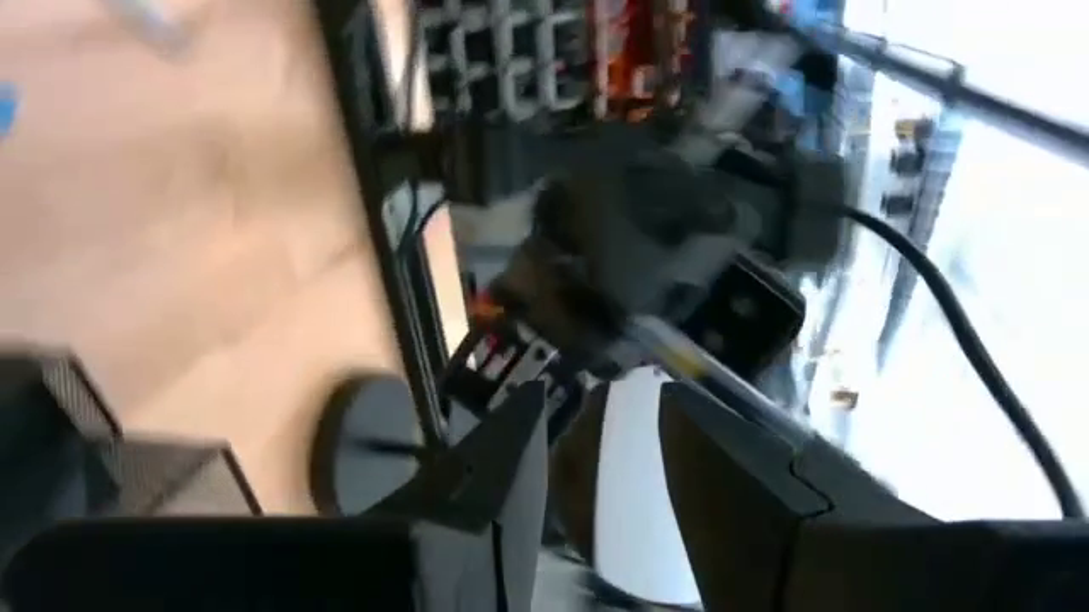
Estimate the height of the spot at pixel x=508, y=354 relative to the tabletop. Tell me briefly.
The spot at pixel x=508, y=354 is 9.3 in above the tabletop.
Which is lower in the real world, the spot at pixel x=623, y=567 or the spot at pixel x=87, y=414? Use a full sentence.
Of the spot at pixel x=623, y=567 and the spot at pixel x=87, y=414, the spot at pixel x=87, y=414 is lower.
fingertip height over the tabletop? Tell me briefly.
The tool tip's height over the tabletop is 11.5 in.
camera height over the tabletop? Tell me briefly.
The lens's height over the tabletop is 12.1 in.
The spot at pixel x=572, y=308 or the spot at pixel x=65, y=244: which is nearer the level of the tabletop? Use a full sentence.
Of the spot at pixel x=572, y=308 and the spot at pixel x=65, y=244, the spot at pixel x=65, y=244 is lower.
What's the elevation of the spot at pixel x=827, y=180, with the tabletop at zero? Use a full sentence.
Relative to the tabletop, the height of the spot at pixel x=827, y=180 is 14.6 in.
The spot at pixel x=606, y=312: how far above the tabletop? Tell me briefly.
The spot at pixel x=606, y=312 is 11.4 in above the tabletop.
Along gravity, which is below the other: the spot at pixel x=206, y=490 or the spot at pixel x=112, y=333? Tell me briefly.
The one that's lower is the spot at pixel x=112, y=333.
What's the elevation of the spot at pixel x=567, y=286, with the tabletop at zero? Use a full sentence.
Relative to the tabletop, the height of the spot at pixel x=567, y=286 is 10.9 in.
